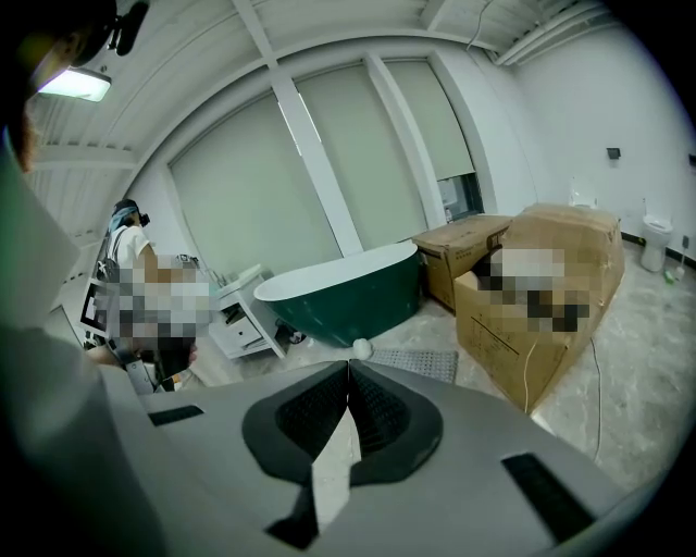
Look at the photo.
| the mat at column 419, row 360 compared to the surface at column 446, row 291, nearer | the mat at column 419, row 360 |
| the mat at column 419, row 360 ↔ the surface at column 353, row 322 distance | 48 centimetres |
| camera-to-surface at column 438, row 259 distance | 98 centimetres |
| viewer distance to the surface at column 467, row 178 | 166 centimetres |
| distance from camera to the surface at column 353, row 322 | 110 centimetres |
